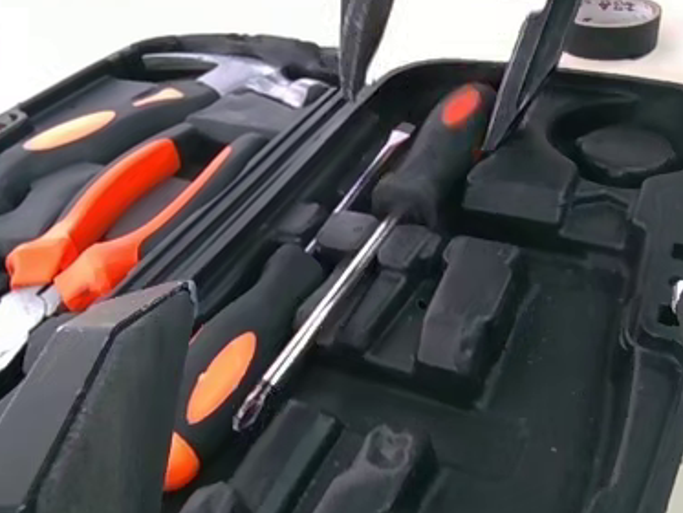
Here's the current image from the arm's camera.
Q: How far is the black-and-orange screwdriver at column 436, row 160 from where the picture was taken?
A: Somewhere near 0.26m.
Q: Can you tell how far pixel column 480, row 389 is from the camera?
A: It's 0.19m away.
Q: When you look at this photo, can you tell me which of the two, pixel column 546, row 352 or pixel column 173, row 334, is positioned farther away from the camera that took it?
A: Pixel column 546, row 352 is further.
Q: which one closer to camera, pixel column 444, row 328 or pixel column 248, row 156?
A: Pixel column 444, row 328 sits closer.
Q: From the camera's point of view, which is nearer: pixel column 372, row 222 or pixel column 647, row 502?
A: It looks like pixel column 647, row 502 is nearer.
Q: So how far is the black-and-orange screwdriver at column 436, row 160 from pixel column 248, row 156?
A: Close to 0.07m.
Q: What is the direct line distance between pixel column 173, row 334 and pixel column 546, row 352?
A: Roughly 0.13m in a straight line.
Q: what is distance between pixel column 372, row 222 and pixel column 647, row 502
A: 0.12m
